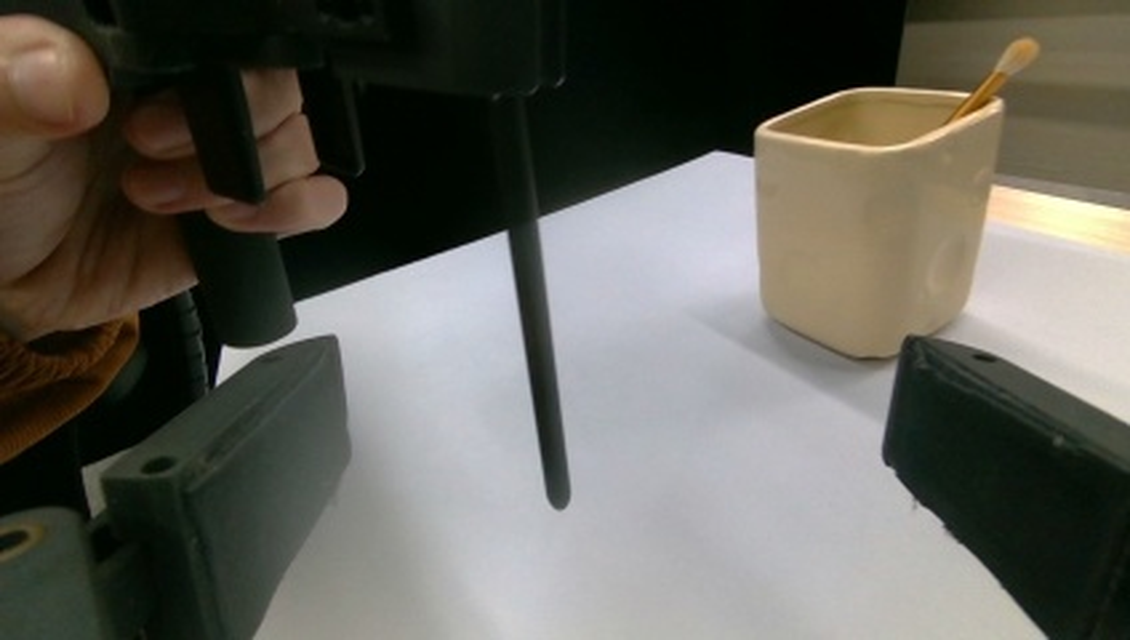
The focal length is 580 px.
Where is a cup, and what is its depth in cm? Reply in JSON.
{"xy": [878, 174], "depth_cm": 23.0}
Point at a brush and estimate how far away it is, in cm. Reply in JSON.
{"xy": [1022, 52], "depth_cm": 23.5}
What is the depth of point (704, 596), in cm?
20.2
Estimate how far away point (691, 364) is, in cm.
31.3
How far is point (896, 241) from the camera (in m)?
0.243
